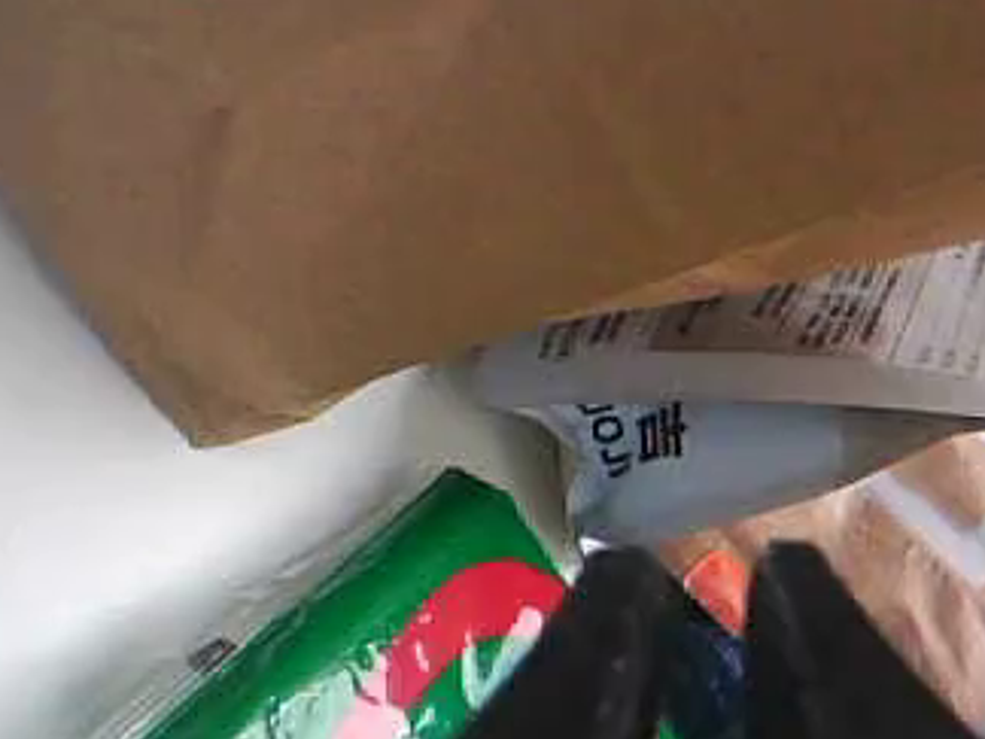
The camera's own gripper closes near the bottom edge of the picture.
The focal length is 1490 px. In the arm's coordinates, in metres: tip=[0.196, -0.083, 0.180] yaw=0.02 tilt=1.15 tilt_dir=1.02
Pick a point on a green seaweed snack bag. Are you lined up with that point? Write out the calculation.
Green seaweed snack bag: pixel (284, 713)
Spot straight below the gripper: left of the image
Offset right in the image ≈ 0.077 m
Offset up in the image ≈ 0.044 m
Image right, in the arm's axes = (cos(yaw), sin(yaw)) = (cos(0.02), sin(0.02)) = (1.000, 0.020)
Image up, in the arm's axes = (-sin(yaw), cos(yaw)) = (-0.020, 1.000)
Move = offset right × image right + offset up × image up = 0.077 × (1.000, 0.020) + 0.044 × (-0.020, 1.000) = (0.076, 0.046) m
Goal = tip + move = (0.196, -0.083) + (0.076, 0.046) = (0.272, -0.037) m
Distance to move = √(0.076² + 0.046²) = 0.089 m
Lined up (within 0.02 m)? 0.089 ≥ 0.02, so no
